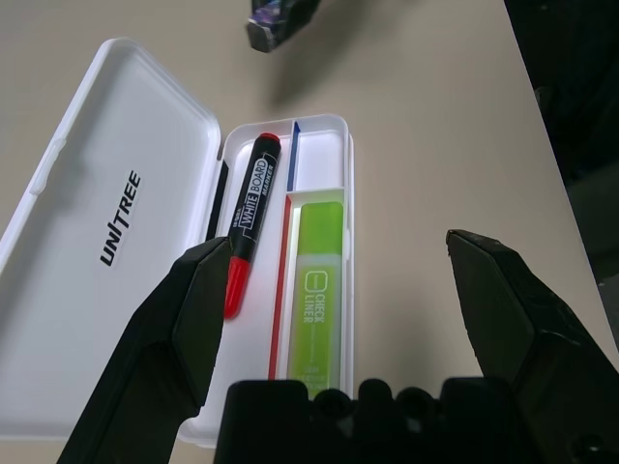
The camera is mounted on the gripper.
Query: Find the distance between the surface at [175, 106] and the camera. Reply in plain English.
Result: Roughly 9.2 inches.
Query: What's the camera depth reading for the surface at [93, 294]? Reply in plain English.
Result: Depth: 6.6 inches.
Query: Which of the surface at [428, 382] and the surface at [178, 166] is the camera farther from? Reply in plain English.
Result: the surface at [178, 166]
Query: In this picture, how far from the camera is the surface at [374, 313]? Reply in plain English.
Result: Approximately 7.7 inches.
Query: Depth estimate for the surface at [86, 143], please. Reply in plain English.
Result: I'd say 7.1 inches.
Query: How far off is the surface at [107, 301] from the surface at [93, 294]? Reply in plain English.
Result: Looks like 0.3 inches.
Query: From the viewpoint of this shot, is the surface at [107, 301] under 4 inches away? Write 1 for yes and 0 for no.
Result: 0
Query: What is the direct line distance between the surface at [175, 106] and the surface at [428, 382]? Reply in plain English.
Result: roughly 8.2 inches
